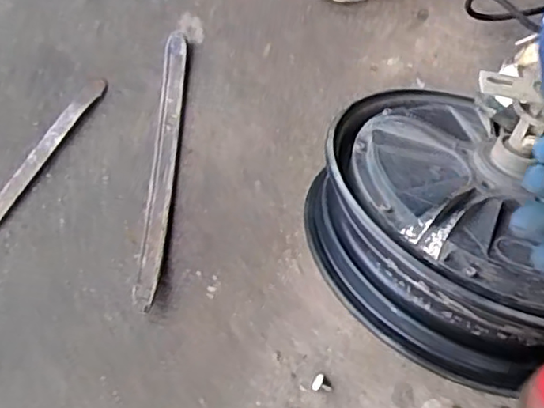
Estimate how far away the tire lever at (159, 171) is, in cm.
61.2
